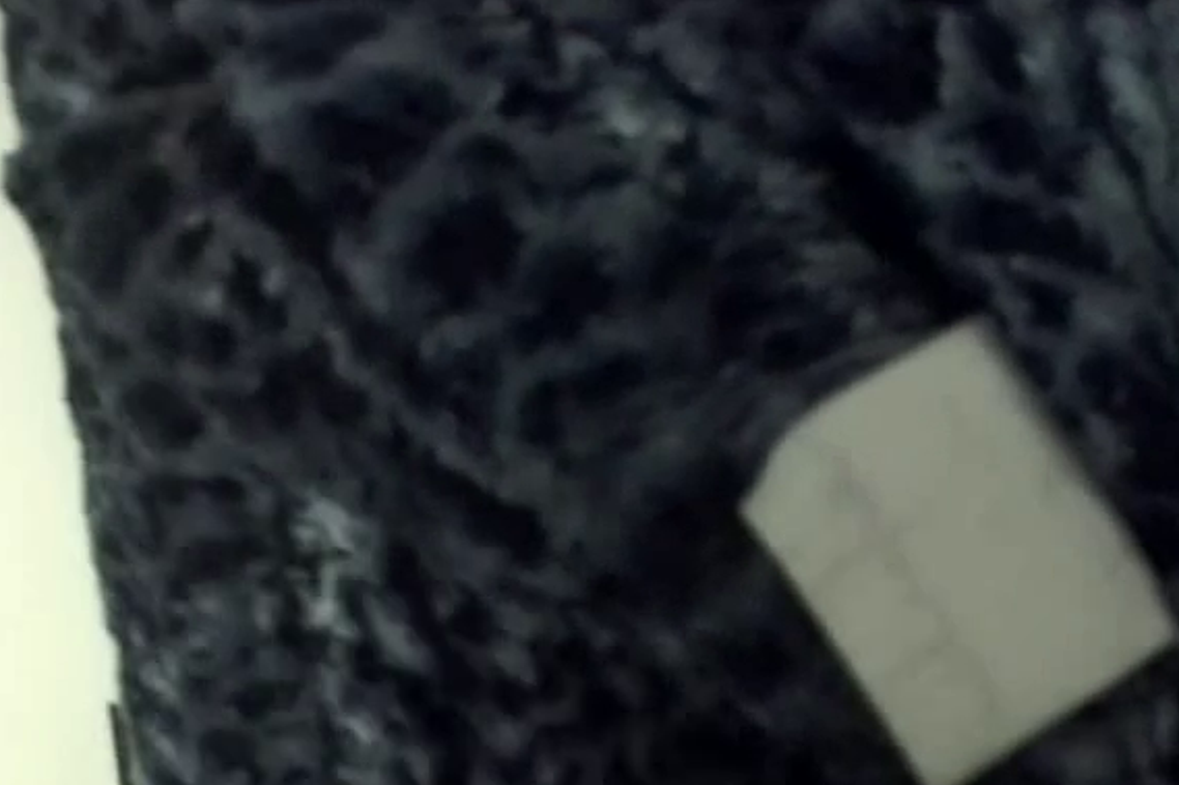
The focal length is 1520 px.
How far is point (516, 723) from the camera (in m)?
0.159
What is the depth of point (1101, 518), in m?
0.148
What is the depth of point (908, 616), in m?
0.145
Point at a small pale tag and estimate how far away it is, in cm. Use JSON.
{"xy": [956, 551], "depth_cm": 14.5}
